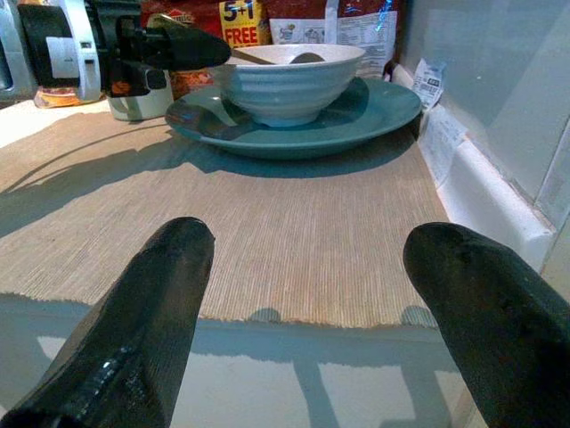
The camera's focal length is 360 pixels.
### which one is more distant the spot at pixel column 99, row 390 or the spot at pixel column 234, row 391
The spot at pixel column 234, row 391.

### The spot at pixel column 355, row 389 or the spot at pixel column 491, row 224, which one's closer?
The spot at pixel column 491, row 224.

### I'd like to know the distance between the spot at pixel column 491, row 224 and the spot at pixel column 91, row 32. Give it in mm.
243 mm.

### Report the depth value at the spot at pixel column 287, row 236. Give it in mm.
202 mm.

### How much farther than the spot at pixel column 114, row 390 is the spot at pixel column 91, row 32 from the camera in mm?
159 mm.

